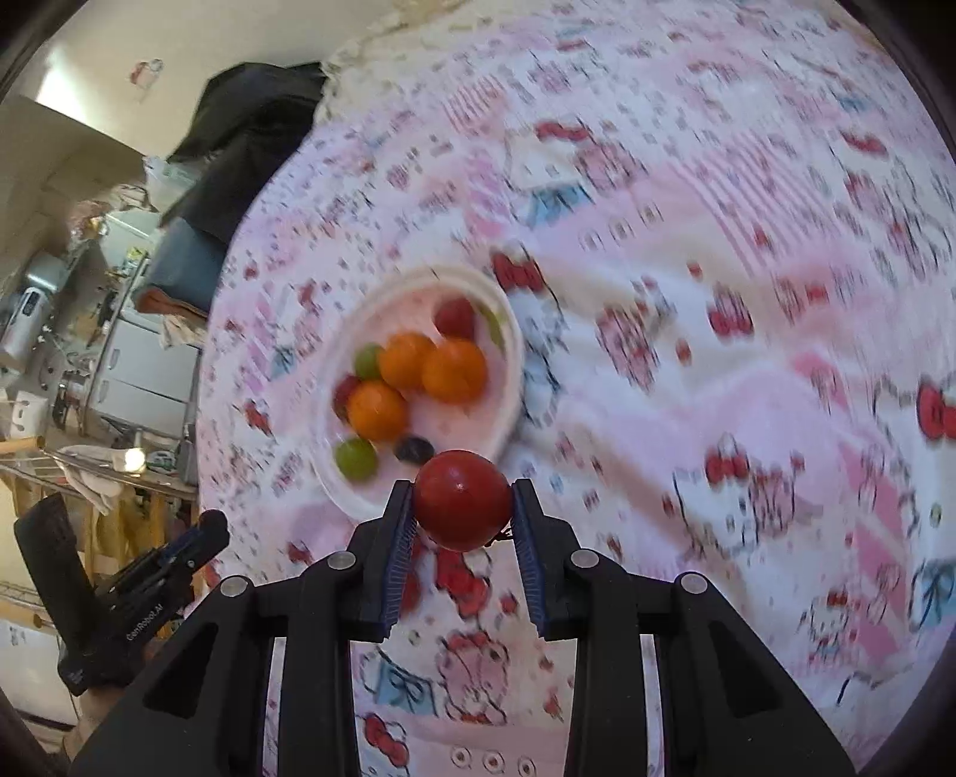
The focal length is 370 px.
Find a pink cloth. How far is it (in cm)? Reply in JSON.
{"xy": [711, 195], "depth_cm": 16.3}
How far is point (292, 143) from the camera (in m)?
0.824
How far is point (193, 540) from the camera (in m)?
0.182
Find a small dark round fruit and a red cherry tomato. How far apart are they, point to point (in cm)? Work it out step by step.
Small dark round fruit: at (453, 319), depth ≈ 24.8 cm
Red cherry tomato: at (459, 495), depth ≈ 11.5 cm
Difference in the image plane ≈ 8.4 cm
Depth difference = 24.8 − 11.5 = 13.3 cm
Total distance = √(difference in the image plane² + depth difference²) = √(8.4² + 13.3²) = 15.7 cm
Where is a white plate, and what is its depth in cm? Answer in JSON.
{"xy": [403, 303], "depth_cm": 30.2}
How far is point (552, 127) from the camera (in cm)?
25.9
